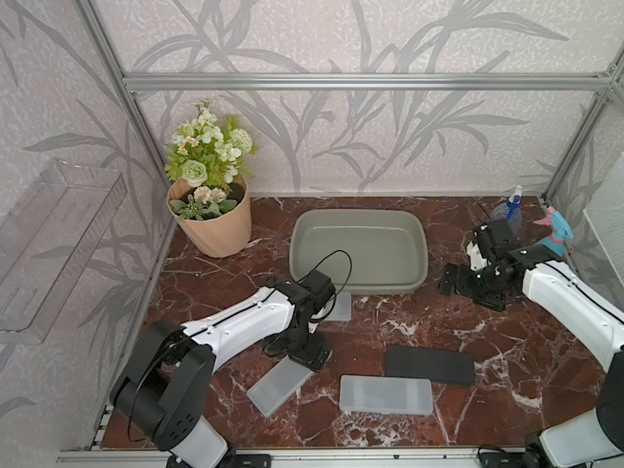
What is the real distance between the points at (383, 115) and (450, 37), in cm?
25.0
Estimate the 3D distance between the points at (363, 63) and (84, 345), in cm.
90.4
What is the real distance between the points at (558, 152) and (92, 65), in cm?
123.3
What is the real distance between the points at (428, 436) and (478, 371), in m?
0.185
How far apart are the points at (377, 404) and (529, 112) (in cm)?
84.5
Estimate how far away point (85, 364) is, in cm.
85.4
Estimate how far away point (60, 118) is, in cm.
78.7
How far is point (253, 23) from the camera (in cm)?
87.9
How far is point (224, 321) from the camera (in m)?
0.527
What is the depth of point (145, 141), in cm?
107.1
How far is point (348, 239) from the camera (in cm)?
112.9
